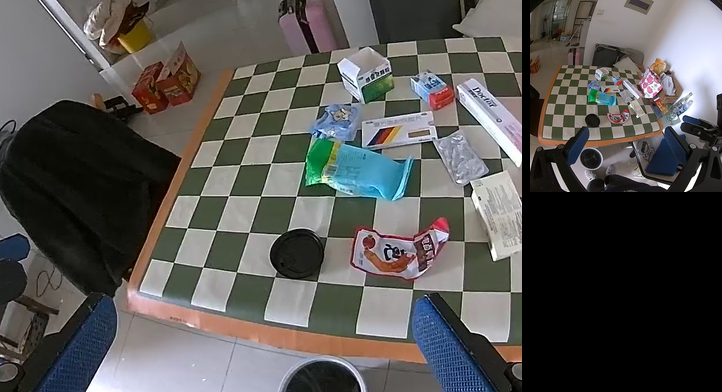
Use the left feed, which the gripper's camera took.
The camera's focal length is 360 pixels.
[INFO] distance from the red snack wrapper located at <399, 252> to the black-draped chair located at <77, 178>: 40 inches
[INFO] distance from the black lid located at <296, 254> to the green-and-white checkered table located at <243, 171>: 10 inches
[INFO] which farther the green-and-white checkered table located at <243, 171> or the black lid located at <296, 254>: the green-and-white checkered table
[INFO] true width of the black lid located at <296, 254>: 4 inches
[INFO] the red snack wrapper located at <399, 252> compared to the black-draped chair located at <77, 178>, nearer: the red snack wrapper
